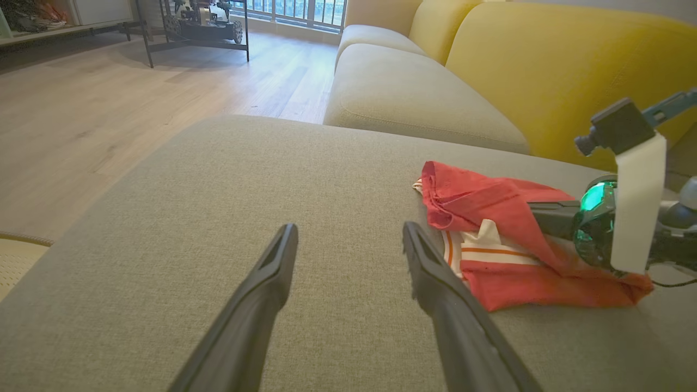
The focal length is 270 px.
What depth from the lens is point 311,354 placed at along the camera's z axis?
7.25 inches

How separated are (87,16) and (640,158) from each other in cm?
276.2

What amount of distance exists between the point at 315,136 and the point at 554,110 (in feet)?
2.200

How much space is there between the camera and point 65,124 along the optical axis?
1.001 m

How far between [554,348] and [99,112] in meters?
1.626

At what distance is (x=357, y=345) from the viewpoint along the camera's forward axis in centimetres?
19.2

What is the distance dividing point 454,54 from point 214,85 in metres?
1.375

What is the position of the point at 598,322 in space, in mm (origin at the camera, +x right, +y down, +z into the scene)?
(227, 105, 231)

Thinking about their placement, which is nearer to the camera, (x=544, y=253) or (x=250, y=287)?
(x=250, y=287)

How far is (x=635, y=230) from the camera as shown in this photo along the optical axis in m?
0.155

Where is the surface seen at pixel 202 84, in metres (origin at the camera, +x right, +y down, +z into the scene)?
(-0.867, -0.731, 1.553)

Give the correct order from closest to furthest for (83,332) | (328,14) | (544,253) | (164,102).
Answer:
(83,332), (544,253), (164,102), (328,14)

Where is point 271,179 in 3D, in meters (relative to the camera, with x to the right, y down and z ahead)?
(-0.090, -0.033, 0.313)

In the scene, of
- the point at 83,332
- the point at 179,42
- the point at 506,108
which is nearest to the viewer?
the point at 83,332

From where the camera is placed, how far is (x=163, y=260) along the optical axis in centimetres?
21.6

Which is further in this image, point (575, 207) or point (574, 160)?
point (574, 160)

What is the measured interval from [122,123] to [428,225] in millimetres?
1353

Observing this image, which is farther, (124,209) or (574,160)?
(574,160)

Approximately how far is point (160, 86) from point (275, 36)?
2.225 metres

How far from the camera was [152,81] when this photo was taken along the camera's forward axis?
146.7cm

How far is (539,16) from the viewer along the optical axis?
82.5 centimetres

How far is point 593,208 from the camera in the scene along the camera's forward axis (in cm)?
21.6

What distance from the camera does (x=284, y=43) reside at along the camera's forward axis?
2893 millimetres
